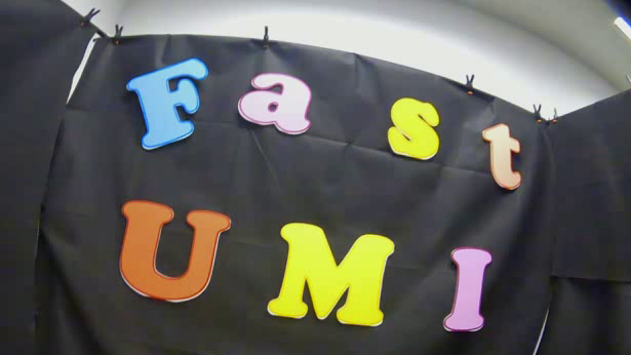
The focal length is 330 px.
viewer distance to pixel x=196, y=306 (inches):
29.2
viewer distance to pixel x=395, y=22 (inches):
49.8
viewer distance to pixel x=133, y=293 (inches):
28.2
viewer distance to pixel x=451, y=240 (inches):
37.0
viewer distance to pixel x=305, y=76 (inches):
39.3
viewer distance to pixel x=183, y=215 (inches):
32.3
